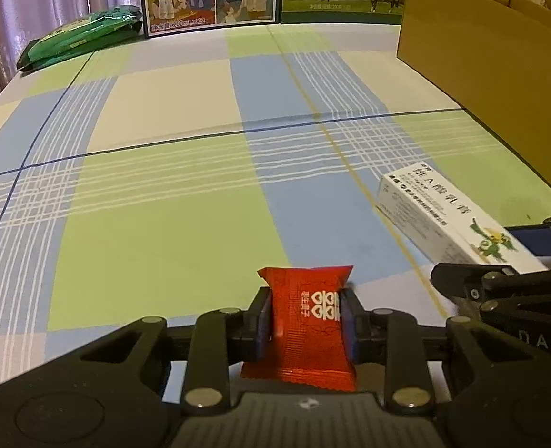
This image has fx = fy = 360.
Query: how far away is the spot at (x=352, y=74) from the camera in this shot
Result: 15 in
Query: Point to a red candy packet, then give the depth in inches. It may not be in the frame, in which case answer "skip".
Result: (x=311, y=324), 5 in
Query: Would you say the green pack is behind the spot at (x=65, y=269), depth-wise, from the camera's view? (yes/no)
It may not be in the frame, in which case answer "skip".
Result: yes
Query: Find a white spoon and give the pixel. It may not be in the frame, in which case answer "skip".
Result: skip
